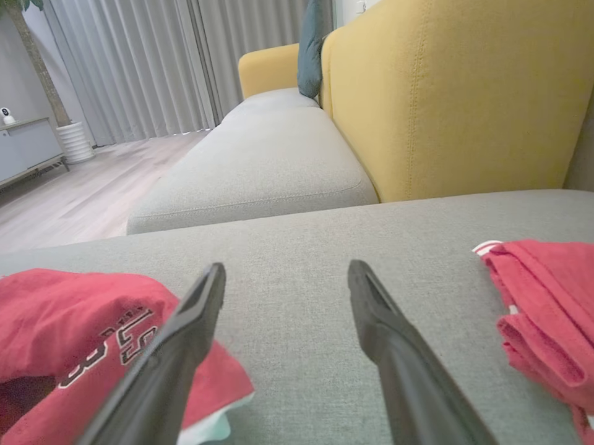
[request] Please determine how far apart the teal cushion at pixel (311, 50) and the wood floor at pixel (47, 216) are. Round it.
[reply] 180 cm.
[request] Please determine how far apart the yellow backrest at pixel (462, 93) and pixel (41, 185) are. Round it.
[reply] 311 cm.
[request] Please determine how far apart pixel (560, 117) and pixel (249, 92) are. Round it.
[reply] 261 cm.
